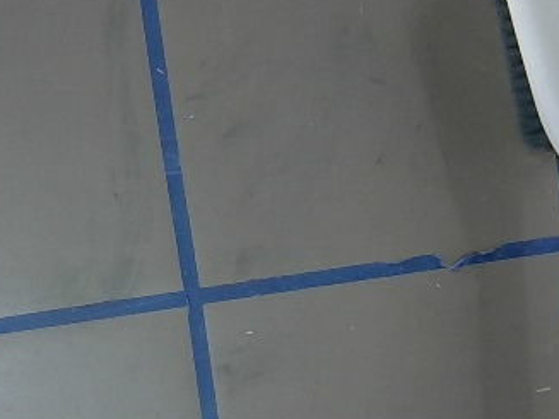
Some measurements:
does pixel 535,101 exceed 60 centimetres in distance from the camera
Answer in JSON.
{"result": false}

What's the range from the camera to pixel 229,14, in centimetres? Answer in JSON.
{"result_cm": 46.9}

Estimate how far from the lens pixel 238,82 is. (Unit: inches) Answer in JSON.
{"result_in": 18.6}

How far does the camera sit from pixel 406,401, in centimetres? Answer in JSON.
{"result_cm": 49.4}

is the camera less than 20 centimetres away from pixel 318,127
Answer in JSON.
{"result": false}

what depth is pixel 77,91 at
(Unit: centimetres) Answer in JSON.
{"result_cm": 47.1}

